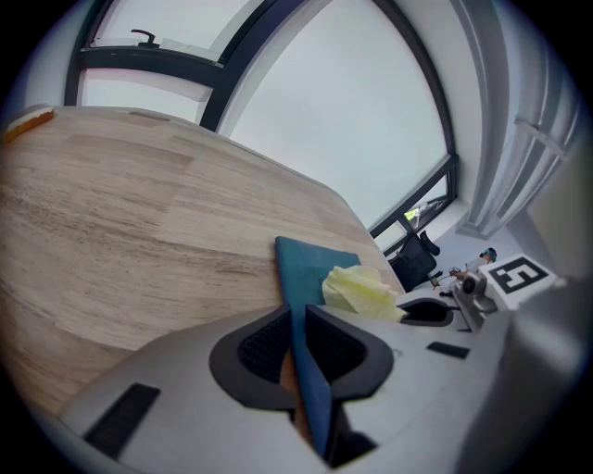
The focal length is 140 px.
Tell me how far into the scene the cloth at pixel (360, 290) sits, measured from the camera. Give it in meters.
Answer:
0.113 m
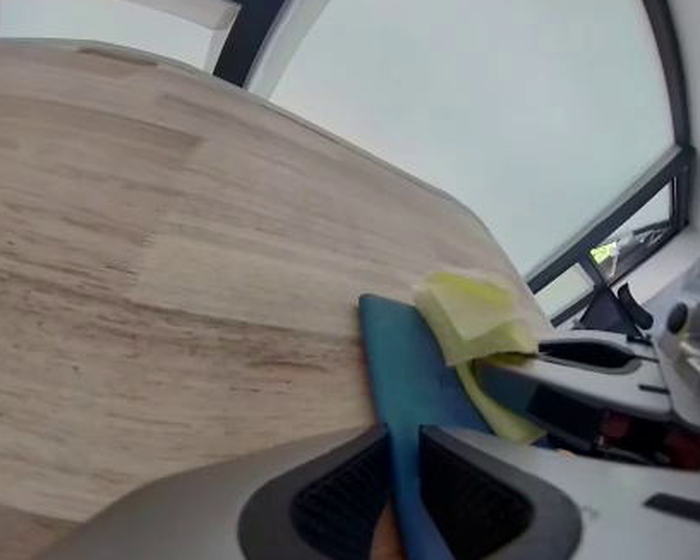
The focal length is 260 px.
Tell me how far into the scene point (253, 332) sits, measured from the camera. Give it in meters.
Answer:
0.112 m
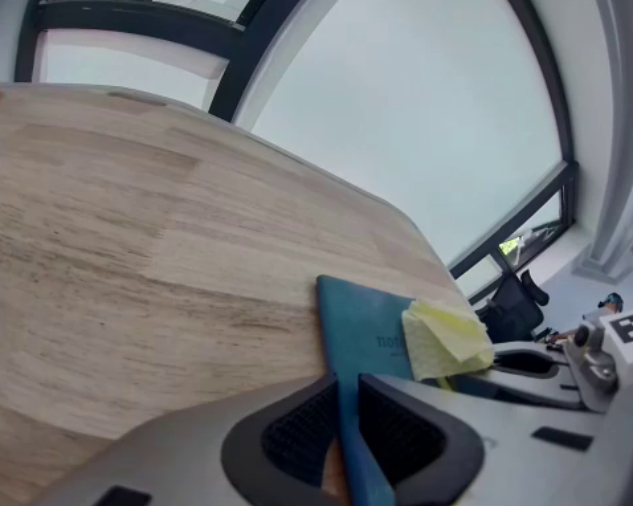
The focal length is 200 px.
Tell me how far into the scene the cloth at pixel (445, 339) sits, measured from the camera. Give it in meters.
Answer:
0.118 m
